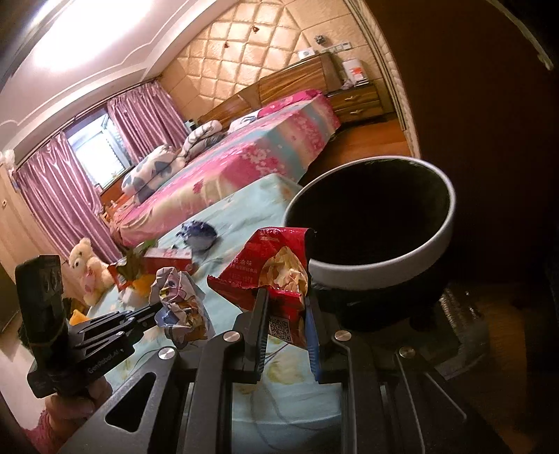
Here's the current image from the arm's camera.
What depth does the camera see the spot at pixel (x=150, y=164) at?
a. 1.46 m
b. 3.92 m
c. 2.40 m
Answer: a
What depth does the camera see the spot at pixel (x=176, y=143) at?
a. 7.46 m
b. 4.39 m
c. 12.68 m
d. 2.58 m
Answer: d
What depth does the camera see the spot at pixel (x=423, y=146) at?
a. 0.16 m
b. 0.27 m
Answer: b
What depth does the camera see the spot at pixel (x=126, y=100) at?
a. 1.15 m
b. 1.87 m
Answer: b
What depth does the camera see the spot at pixel (x=342, y=244) at?
a. 0.27 m
b. 0.46 m
c. 0.17 m
Answer: a
